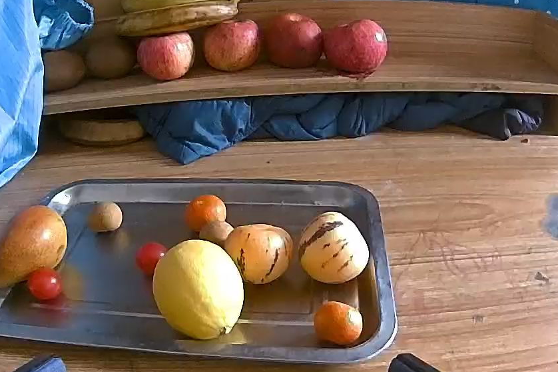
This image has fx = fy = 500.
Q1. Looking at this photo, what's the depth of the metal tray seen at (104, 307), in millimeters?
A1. 351mm

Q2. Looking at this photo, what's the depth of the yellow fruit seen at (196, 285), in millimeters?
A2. 295mm

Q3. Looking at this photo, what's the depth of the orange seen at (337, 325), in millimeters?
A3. 291mm

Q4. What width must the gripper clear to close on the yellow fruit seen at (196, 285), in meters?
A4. 0.054m

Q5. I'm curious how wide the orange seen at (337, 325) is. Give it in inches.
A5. 1.2in

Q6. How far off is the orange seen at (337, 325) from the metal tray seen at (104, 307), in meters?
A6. 0.166m

